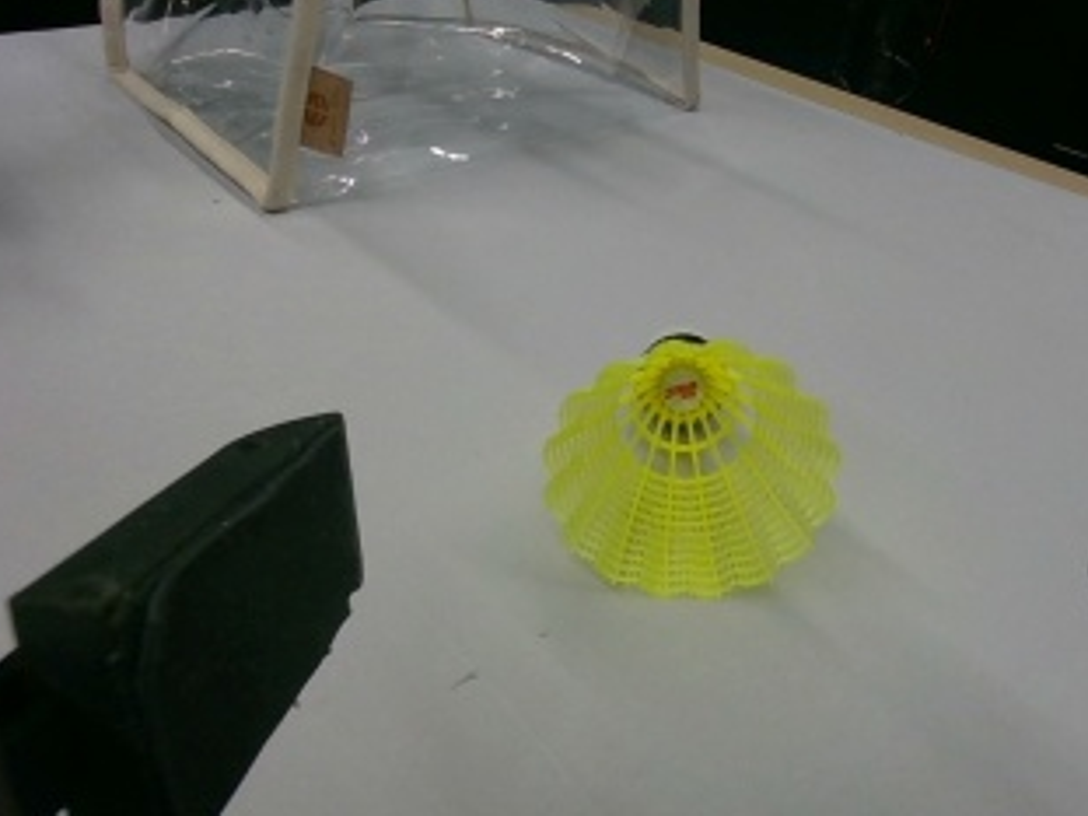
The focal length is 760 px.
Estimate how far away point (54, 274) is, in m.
0.266
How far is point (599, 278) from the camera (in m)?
0.290
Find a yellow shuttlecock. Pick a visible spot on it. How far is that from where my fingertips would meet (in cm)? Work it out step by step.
Where the fingertips would meet: pixel (719, 439), depth ~ 11.2 cm
Yellow shuttlecock: pixel (690, 453), depth ~ 20.7 cm
Forward = object depth - fingertip depth = 20.7 - 11.2 = 9.5 cm
Right of the fingertips ~ 0.0 cm
Down from the fingertips ~ 0.9 cm
Distance = sqrt(forward**2 + right**2 + down**2) = sqrt(9.5**2 + 0.0**2 + 0.9**2) = 9.5 cm
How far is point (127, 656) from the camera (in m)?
0.053
